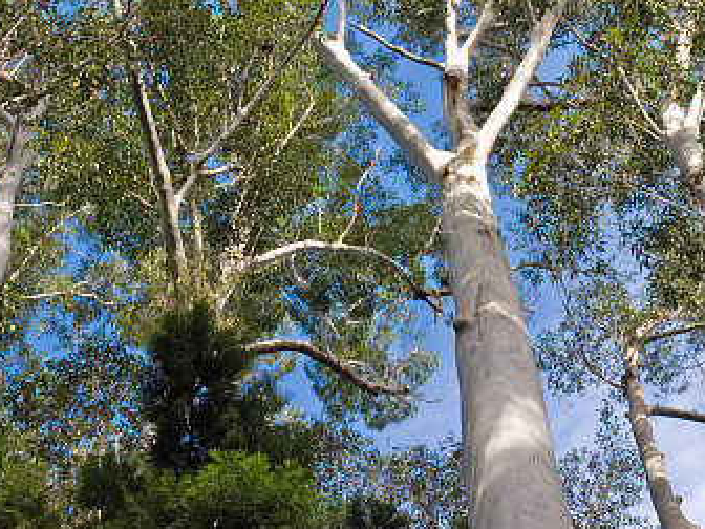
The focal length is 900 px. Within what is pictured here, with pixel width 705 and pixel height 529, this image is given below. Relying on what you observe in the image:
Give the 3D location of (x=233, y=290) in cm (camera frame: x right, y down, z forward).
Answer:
(-115, 25, 937)

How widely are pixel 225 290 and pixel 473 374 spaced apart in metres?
5.06

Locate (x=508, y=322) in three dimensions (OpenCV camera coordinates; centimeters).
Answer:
(77, 28, 433)

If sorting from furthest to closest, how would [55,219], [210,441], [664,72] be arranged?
[55,219] > [664,72] > [210,441]

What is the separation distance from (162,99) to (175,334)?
383cm

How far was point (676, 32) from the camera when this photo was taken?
938cm

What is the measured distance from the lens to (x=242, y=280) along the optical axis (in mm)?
9905

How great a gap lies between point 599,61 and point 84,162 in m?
5.98

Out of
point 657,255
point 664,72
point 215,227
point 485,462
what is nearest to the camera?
point 485,462

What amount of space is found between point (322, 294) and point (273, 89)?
11.7ft

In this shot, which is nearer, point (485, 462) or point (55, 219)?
point (485, 462)

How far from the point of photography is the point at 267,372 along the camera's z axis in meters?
9.55

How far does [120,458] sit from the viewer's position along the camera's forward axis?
7058 mm

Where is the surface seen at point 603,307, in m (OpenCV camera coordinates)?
(3.49, 0.59, 12.15)

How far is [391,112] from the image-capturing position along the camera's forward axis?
7188mm

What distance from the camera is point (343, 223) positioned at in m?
12.8

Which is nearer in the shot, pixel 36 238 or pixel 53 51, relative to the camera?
pixel 53 51

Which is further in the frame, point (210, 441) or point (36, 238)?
point (36, 238)

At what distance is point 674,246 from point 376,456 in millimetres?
5590

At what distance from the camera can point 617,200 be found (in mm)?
10023

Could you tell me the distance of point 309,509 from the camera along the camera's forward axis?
5.58 metres

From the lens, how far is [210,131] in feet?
36.1

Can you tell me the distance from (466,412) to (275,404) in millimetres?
4904
